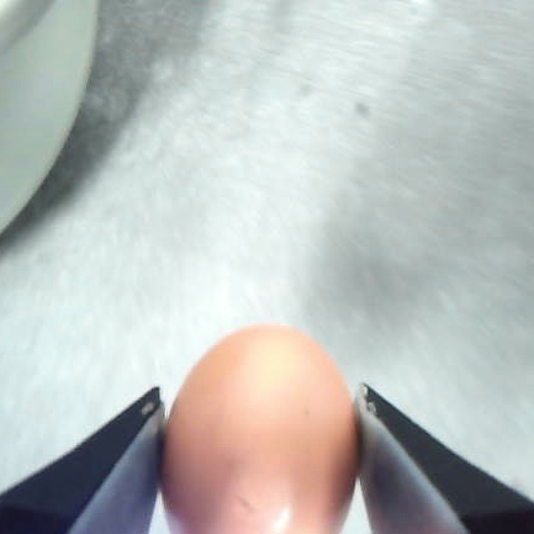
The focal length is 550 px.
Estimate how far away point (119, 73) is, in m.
0.234
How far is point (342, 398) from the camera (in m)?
0.139
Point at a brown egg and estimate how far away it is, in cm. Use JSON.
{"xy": [259, 456], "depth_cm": 11.8}
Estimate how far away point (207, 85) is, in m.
0.232
